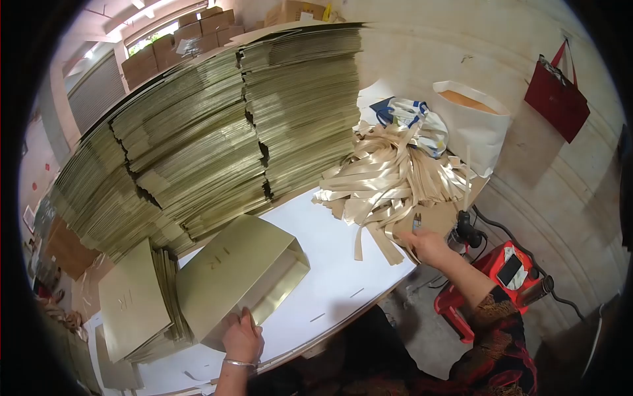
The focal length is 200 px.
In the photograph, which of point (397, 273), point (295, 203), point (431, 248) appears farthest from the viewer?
point (295, 203)

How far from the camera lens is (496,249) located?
2.375 feet

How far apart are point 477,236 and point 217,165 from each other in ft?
2.12

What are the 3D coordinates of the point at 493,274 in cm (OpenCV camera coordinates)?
(68.9, 31.1, 58.4)

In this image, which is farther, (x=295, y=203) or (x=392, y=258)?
(x=295, y=203)

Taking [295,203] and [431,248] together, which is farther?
[295,203]

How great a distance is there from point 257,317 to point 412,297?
94.2 centimetres

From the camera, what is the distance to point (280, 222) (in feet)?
1.95

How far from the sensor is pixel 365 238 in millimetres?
536

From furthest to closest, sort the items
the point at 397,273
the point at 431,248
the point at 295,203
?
the point at 295,203
the point at 397,273
the point at 431,248

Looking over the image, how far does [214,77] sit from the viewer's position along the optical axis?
0.967 feet

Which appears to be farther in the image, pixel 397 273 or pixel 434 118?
pixel 434 118

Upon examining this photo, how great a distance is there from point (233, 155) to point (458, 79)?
0.95 m

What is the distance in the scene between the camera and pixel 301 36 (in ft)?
1.07

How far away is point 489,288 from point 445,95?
0.80 meters

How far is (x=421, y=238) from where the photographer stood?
1.440 feet

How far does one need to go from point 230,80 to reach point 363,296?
21.69 inches

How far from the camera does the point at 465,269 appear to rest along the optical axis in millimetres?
331

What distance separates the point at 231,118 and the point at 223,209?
28.9cm

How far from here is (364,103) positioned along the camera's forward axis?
3.673ft

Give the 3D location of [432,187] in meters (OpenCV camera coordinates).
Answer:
(0.348, -0.040, 0.610)

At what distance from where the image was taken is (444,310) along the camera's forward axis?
89.1 centimetres

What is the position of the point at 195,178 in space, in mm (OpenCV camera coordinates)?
(-308, -49, 397)
